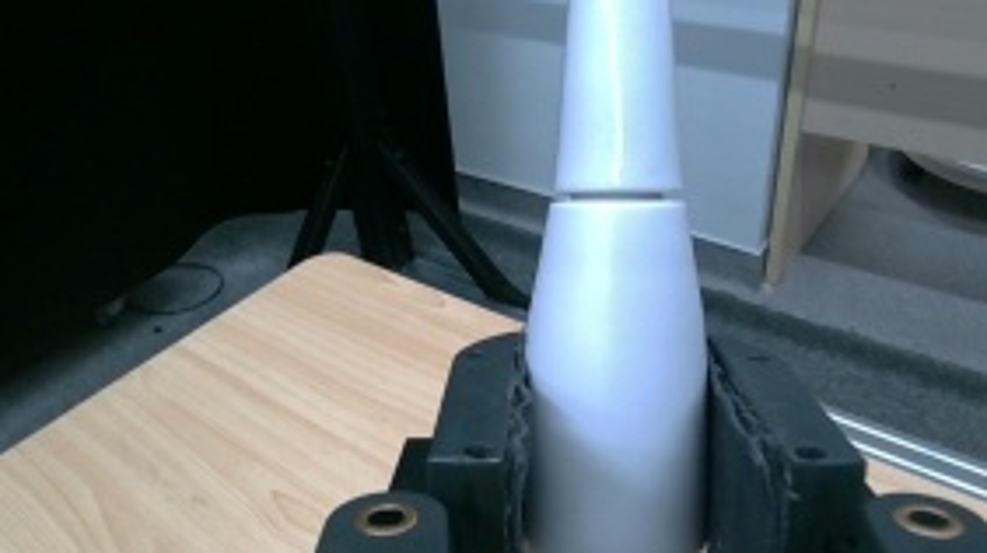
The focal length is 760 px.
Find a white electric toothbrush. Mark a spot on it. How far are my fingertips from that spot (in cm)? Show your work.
Where the fingertips would meet: pixel (604, 408), depth ≈ 11.2 cm
White electric toothbrush: pixel (614, 456), depth ≈ 8.7 cm
Ahead = object depth − fingertip depth = 8.7 − 11.2 = -2.5 cm
Right of the fingertips ≈ -0.1 cm
Down from the fingertips ≈ 0.4 cm
Total distance = √(ahead² + right² + down²) = √((-2.5)² + (-0.1)² + 0.4²) = 2.5 cm
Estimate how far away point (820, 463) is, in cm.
7.1
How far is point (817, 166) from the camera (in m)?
1.435
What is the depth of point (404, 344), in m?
0.477
